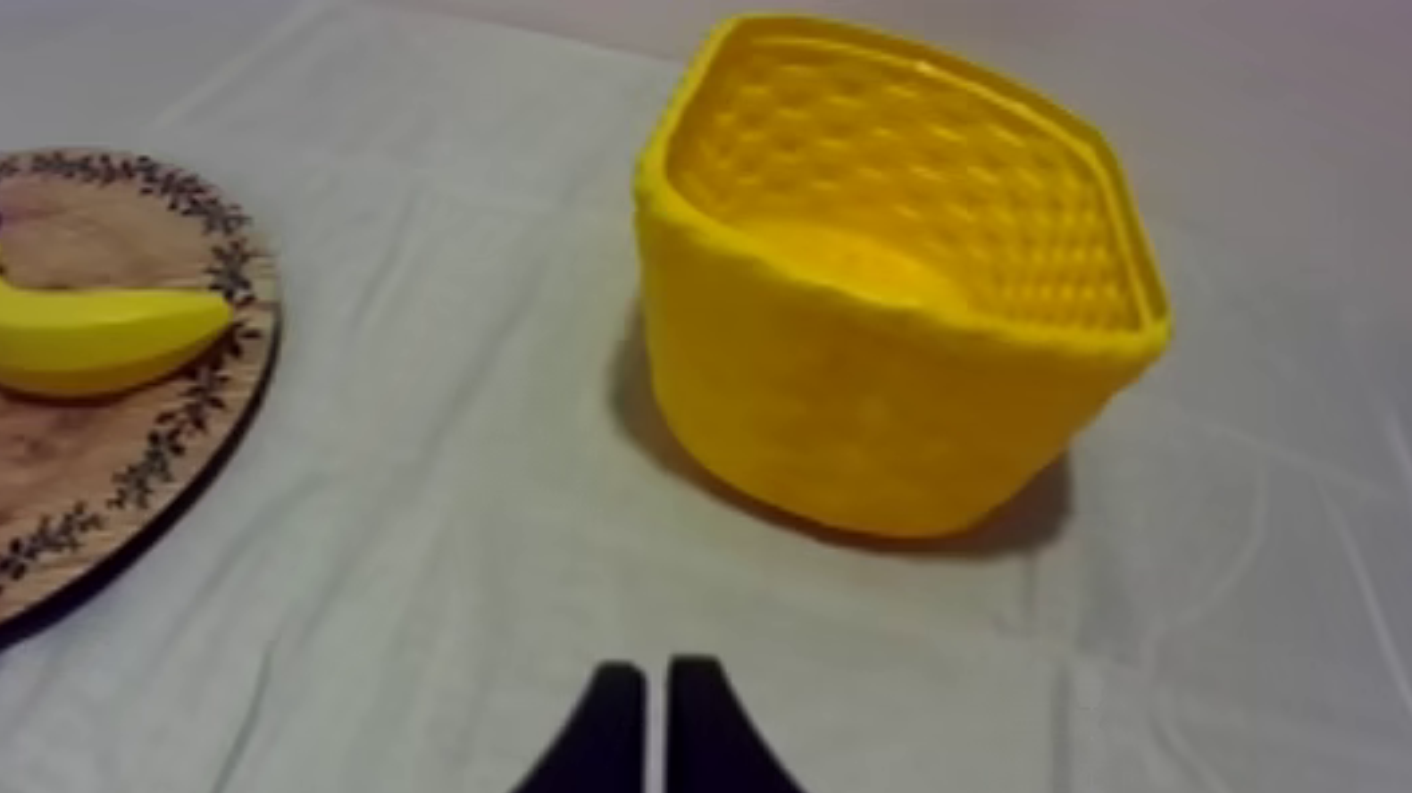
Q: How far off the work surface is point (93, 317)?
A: Its height is 0.037 m.
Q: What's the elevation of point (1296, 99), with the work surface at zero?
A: Its height is 0.113 m.
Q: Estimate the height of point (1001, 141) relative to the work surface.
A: It's 0.079 m up.
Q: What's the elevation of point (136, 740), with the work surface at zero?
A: It's 0.000 m up.
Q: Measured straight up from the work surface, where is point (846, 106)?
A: It's 0.071 m up.
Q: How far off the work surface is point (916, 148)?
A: It's 0.060 m up.
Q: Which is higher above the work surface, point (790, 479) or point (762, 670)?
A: It's point (790, 479).
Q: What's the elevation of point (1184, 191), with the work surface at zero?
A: Its height is 0.025 m.
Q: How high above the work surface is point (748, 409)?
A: Its height is 0.046 m.
